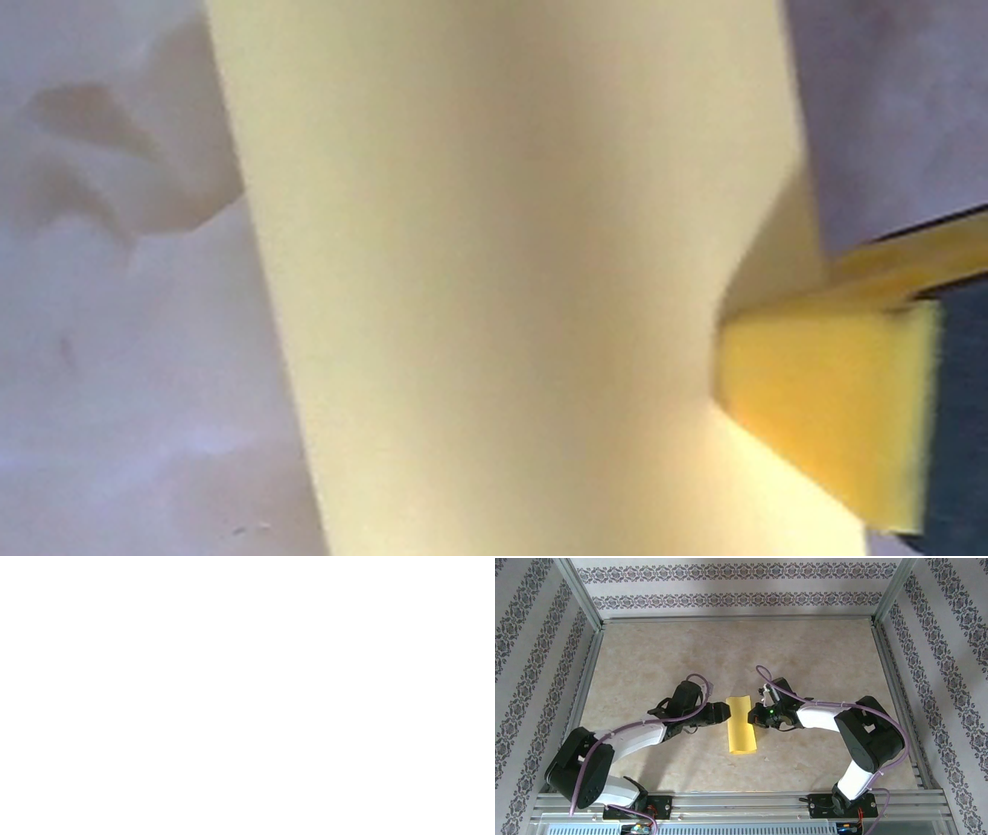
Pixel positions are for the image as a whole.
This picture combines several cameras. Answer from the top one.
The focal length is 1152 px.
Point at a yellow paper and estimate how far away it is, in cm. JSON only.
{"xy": [514, 237], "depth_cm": 16.5}
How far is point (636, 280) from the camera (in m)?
0.174
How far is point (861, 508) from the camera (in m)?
0.157
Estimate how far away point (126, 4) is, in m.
0.143
